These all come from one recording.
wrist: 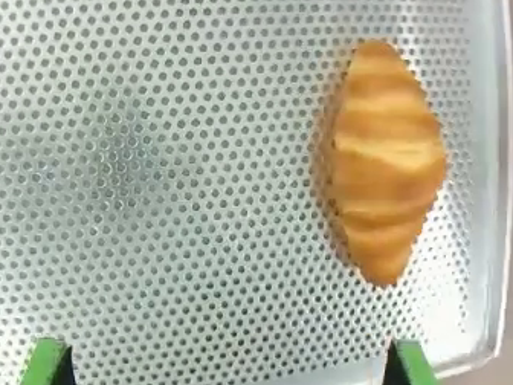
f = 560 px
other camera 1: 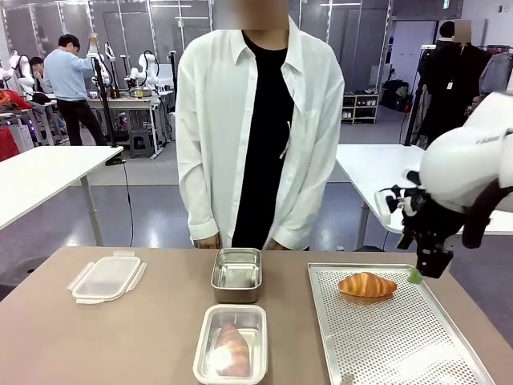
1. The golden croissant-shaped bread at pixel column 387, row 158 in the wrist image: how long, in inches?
about 5.6 in
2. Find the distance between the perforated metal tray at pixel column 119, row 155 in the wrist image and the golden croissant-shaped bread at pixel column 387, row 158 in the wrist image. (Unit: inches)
about 5.8 in
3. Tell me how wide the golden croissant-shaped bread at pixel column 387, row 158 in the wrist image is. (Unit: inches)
about 2.6 in
